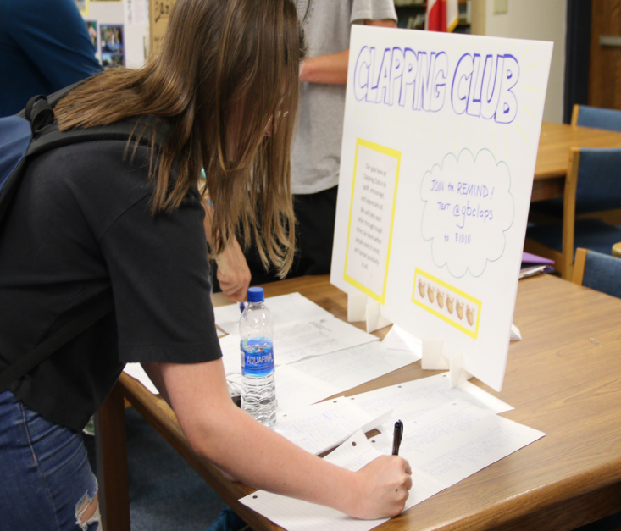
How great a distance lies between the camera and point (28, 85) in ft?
5.63

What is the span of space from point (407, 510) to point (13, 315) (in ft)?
1.73

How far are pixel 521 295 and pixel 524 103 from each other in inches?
25.9

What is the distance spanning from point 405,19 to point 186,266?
575cm

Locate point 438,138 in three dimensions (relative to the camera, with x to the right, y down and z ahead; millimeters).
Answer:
(223, -221, 1227)

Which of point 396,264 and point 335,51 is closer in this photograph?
point 396,264

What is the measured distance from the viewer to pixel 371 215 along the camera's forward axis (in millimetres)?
1435

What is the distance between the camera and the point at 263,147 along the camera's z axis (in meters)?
1.08

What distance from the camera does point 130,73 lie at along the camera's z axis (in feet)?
3.09

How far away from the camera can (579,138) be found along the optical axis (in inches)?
139

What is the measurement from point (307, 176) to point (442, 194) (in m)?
0.67

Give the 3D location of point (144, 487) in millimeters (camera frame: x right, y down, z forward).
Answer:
(-527, 705, 2266)

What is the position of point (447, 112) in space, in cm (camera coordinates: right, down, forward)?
(23, -26, 120)

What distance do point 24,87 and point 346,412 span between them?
3.83 ft

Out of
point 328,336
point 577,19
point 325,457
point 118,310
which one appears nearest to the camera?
point 118,310

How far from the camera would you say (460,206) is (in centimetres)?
117

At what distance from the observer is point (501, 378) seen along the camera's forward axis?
1088 millimetres

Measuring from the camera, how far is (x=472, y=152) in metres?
1.14

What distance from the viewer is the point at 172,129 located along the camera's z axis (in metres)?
0.86

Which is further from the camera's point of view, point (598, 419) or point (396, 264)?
point (396, 264)

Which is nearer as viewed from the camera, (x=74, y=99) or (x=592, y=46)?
(x=74, y=99)

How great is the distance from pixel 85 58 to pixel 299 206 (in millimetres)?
626

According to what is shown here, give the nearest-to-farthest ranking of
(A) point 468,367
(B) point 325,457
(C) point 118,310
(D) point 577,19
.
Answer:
(C) point 118,310 < (B) point 325,457 < (A) point 468,367 < (D) point 577,19
